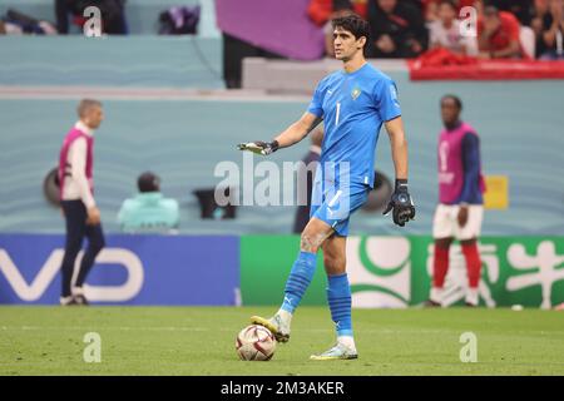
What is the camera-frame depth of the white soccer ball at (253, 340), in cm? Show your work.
Opposite edges: (235, 342), (277, 342)
Real size across the view ~ 26.4 cm
Apparent size = 277 - 235 = 42 px
Focal length ~ 1420 px
Distance from the camera = focal length * real size / apparent size = 1420 * 26.4 / 42 = 892.6 cm
